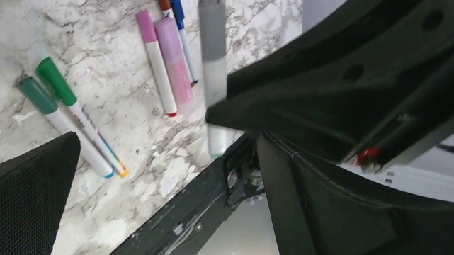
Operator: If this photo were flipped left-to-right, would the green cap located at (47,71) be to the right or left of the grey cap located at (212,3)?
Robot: right
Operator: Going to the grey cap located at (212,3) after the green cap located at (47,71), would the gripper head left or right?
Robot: right
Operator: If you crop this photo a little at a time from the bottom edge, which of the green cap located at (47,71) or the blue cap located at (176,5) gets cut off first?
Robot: the green cap
